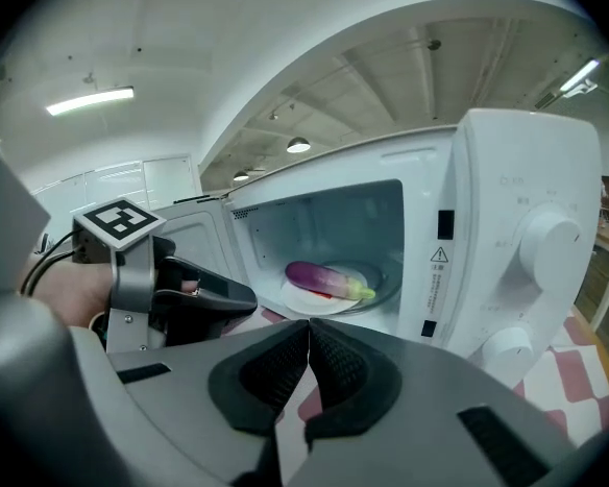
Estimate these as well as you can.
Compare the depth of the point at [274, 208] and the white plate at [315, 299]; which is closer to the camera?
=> The white plate at [315, 299].
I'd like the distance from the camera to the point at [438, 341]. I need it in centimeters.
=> 10.9 centimeters.
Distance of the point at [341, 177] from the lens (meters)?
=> 0.137 meters.
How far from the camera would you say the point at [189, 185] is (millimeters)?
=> 2694 millimeters.
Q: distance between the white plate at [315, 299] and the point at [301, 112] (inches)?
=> 191.5 inches.
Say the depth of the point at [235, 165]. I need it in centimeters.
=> 525.6 centimeters.
